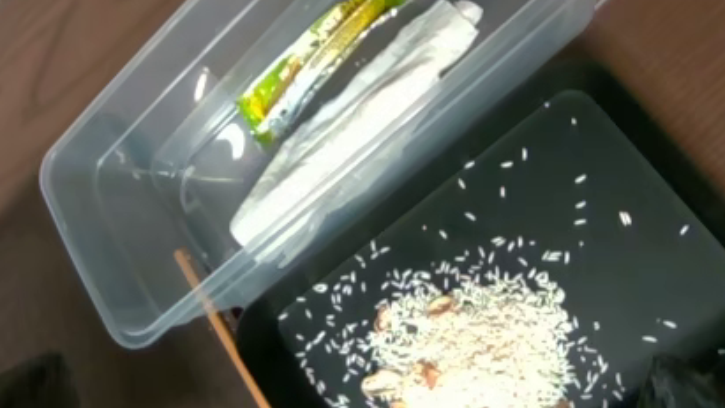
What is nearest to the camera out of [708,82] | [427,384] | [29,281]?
[708,82]

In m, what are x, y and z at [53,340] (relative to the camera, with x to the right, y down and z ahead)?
(-0.254, 0.111, 0.464)

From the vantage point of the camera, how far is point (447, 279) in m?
0.35

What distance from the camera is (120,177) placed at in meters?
0.38

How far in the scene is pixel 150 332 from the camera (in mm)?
295

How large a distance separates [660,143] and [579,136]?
41 mm

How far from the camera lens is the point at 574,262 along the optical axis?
325 millimetres

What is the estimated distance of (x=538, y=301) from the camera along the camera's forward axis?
0.33 m

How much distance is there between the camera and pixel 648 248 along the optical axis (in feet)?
1.03

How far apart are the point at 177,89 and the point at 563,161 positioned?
242 millimetres

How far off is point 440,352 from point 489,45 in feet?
0.61

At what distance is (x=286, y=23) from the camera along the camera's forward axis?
0.38 metres

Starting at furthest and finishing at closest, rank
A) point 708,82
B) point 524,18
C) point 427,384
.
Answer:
1. point 427,384
2. point 708,82
3. point 524,18

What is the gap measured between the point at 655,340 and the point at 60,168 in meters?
0.35

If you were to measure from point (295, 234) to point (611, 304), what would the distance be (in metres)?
0.18

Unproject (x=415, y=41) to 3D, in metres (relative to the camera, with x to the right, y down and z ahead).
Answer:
(0.031, -0.095, 0.335)

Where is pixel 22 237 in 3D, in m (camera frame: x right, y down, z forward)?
(-0.288, 0.028, 0.477)

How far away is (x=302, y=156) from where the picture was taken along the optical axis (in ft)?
1.17

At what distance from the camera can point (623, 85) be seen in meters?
0.31

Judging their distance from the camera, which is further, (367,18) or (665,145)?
(367,18)

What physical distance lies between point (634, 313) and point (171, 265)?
0.28 metres

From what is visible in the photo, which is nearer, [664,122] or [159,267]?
[664,122]
